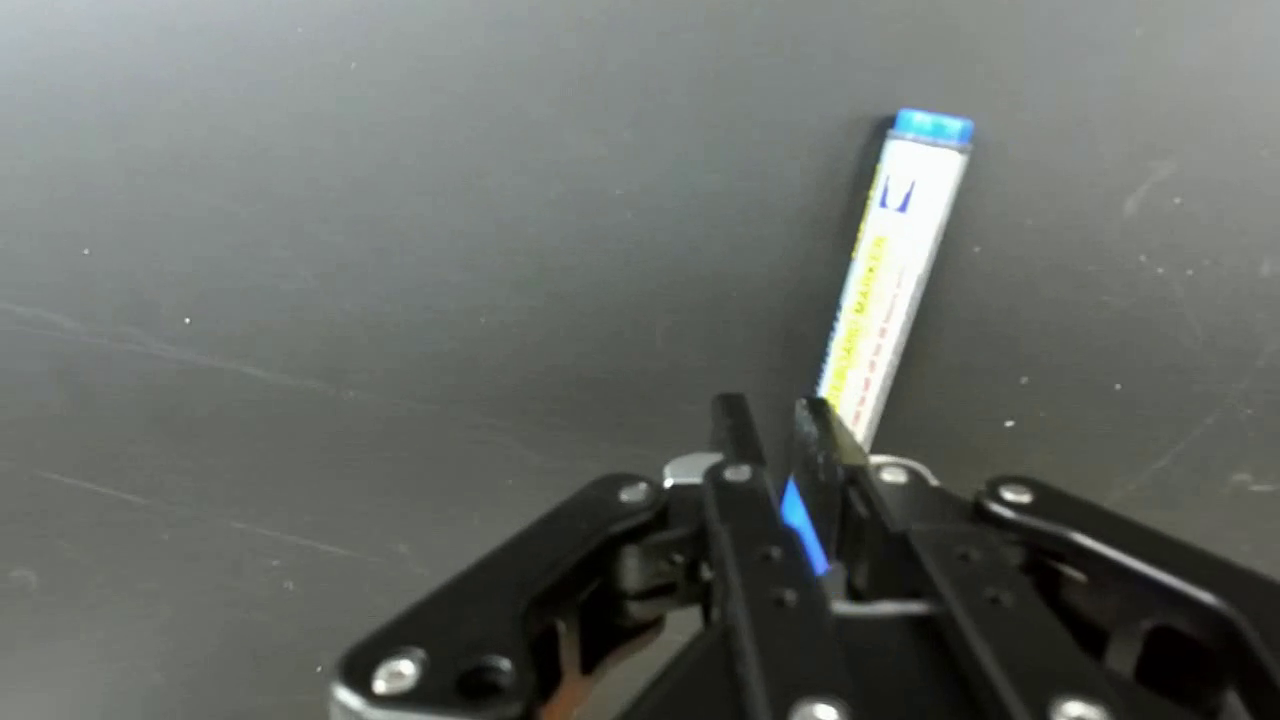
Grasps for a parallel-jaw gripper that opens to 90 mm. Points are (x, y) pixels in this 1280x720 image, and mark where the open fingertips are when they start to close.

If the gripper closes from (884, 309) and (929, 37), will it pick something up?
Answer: No

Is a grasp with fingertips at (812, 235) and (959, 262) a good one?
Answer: Yes

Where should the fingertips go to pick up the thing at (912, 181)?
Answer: [[800, 257], [956, 288]]

